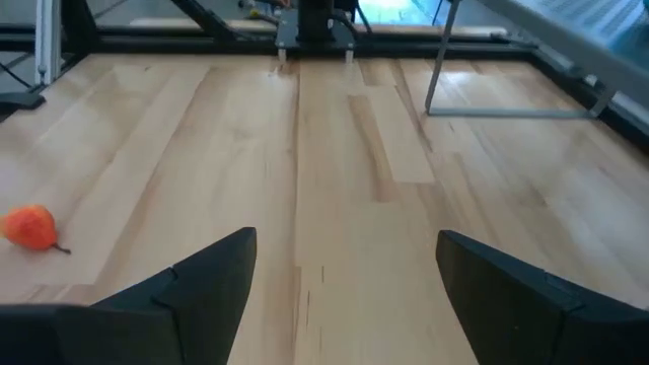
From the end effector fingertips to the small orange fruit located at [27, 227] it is 10.2 in.
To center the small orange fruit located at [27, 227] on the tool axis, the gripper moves 8.9 in to the left and 2.3 in down.
